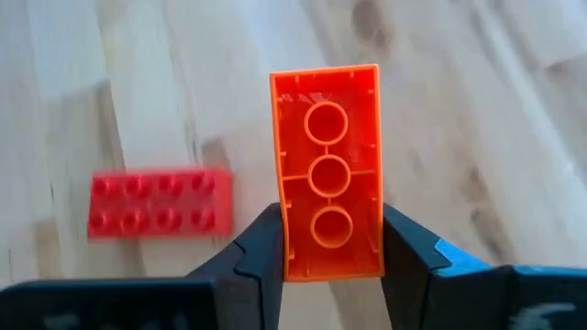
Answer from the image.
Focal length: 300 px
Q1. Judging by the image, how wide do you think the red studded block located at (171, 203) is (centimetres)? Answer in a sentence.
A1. Measured across, the red studded block located at (171, 203) comes to 3.0 cm.

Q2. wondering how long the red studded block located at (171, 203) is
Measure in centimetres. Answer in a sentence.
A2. The object referred to as the red studded block located at (171, 203) is roughly 6.5 cm long.

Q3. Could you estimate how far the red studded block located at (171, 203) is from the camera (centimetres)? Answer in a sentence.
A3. Along the camera's viewing axis, the red studded block located at (171, 203) is 13.6 cm out.

